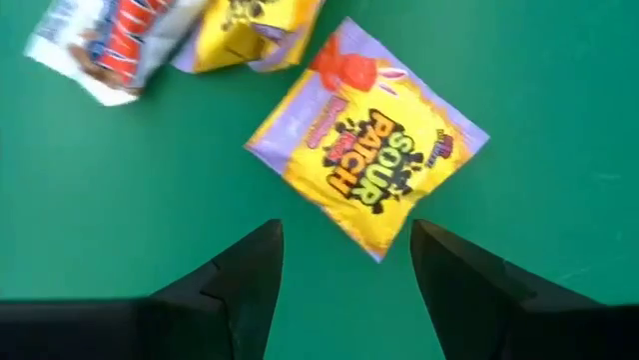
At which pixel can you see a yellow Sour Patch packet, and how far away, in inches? x=366, y=153, 5.3 in
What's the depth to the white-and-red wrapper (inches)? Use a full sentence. The distance from the camera to the white-and-red wrapper is 5.3 in.
